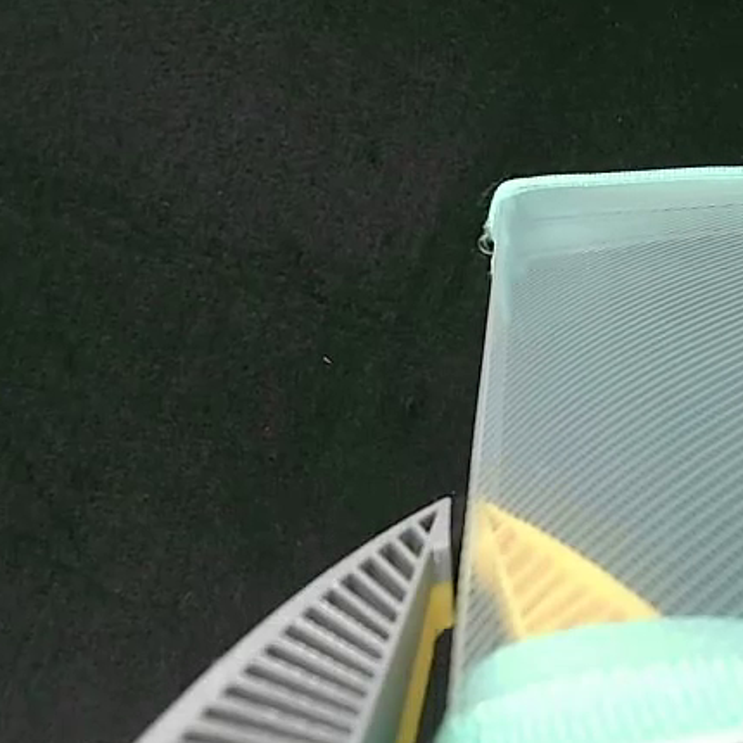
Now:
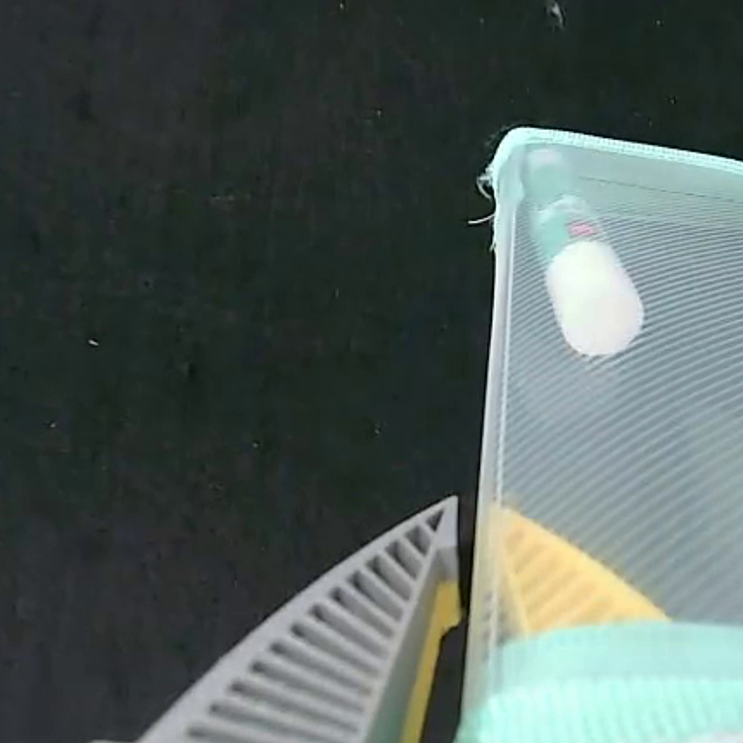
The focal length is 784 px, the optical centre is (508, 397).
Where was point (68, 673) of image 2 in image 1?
[194, 630]
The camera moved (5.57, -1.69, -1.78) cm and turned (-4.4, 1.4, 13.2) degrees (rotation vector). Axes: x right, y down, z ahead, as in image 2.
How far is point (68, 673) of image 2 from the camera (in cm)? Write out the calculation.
Same point in image 1: (194, 630)
Lens distortion: small
With the camera's turn undone = (194, 630) rotated by (4.4, -1.4, -13.2) degrees = (233, 634)
Shift in x = 233 - 68 = 165 px
Pixels from centre = 233 - 508 = -275 px
Depth = (focal length * move right - pixels from centre * move ahead) / shift = (784 * 5.57 - (-275) * (-1.78)) / 165 = (4366.88 - 489.5) / 165 = 3877.38 / 165 = 23.5 cm
